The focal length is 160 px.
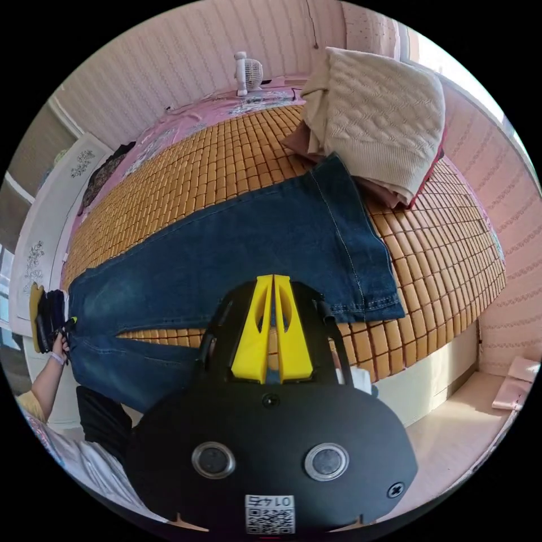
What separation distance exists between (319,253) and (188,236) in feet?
0.644

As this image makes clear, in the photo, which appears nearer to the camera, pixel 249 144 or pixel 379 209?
pixel 379 209

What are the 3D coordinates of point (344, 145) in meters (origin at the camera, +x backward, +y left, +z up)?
(-0.154, -0.093, 0.173)

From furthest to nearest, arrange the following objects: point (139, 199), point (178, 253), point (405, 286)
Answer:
point (139, 199)
point (178, 253)
point (405, 286)

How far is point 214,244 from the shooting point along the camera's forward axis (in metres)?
0.211

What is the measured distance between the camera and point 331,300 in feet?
0.549

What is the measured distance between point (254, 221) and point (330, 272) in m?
0.120

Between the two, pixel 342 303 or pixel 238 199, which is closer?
pixel 342 303

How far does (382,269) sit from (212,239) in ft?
0.746

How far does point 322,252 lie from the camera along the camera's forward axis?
0.596 feet

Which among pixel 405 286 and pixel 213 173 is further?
pixel 213 173

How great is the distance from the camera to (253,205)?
0.217 m

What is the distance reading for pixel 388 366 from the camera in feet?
0.457

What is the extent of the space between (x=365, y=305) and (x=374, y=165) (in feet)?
0.566

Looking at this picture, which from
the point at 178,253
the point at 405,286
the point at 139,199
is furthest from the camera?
the point at 139,199

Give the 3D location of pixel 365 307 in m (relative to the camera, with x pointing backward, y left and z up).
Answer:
(-0.157, -0.102, -0.034)

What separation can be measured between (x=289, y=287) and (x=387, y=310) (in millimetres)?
133

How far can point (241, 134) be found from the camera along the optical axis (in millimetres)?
300

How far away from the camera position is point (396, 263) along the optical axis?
165 mm

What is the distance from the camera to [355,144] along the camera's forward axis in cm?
14.6

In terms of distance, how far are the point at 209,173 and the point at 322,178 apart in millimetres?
227

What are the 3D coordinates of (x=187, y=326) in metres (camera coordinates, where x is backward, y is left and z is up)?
(-0.190, 0.116, -0.067)

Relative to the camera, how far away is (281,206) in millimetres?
208
